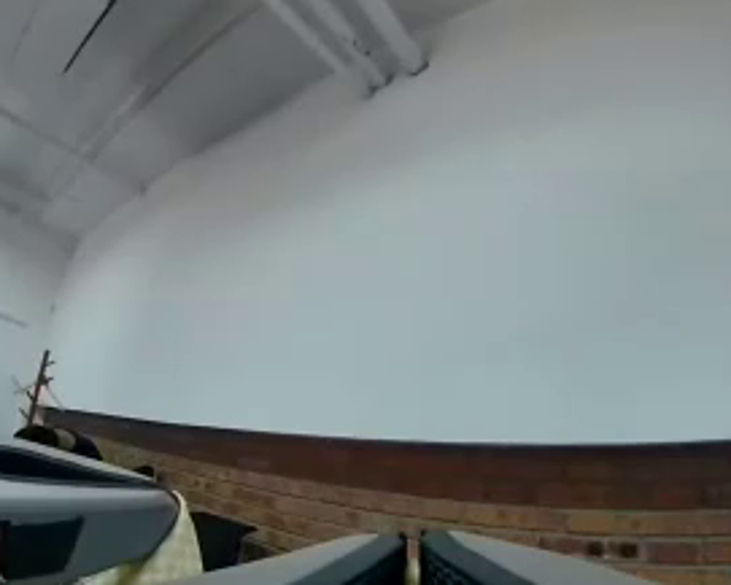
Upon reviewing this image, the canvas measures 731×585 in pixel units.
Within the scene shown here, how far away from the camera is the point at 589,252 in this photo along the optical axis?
32.70 inches

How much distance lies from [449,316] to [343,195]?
0.669 m

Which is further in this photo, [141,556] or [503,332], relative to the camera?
[503,332]

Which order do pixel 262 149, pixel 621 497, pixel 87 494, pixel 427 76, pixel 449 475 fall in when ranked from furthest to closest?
pixel 262 149, pixel 427 76, pixel 449 475, pixel 621 497, pixel 87 494

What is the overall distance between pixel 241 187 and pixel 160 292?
703 millimetres

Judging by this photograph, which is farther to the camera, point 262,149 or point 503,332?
point 262,149

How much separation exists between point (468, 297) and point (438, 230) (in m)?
0.240

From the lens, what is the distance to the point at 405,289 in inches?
43.46

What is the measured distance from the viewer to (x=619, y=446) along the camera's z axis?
0.664 meters

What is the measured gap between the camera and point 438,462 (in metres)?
0.972

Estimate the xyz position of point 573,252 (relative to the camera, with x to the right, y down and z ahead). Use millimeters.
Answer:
(470, -100, 854)

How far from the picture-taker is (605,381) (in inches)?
27.77

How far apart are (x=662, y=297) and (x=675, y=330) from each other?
75 mm

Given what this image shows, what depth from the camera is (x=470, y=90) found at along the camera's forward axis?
1287 mm

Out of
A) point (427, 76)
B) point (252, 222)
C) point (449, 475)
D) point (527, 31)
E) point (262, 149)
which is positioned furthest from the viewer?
point (262, 149)

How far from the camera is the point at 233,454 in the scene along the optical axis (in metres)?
1.450

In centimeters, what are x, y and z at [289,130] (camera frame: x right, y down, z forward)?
(-36.8, -77.3, 190.8)

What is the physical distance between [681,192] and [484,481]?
2.696 ft

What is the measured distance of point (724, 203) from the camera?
0.676 m

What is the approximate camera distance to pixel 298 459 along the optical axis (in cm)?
125.5

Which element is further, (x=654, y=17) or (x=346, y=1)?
(x=346, y=1)

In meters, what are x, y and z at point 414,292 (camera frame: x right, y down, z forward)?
(0.129, -0.001, 1.082)

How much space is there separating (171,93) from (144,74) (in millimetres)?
196
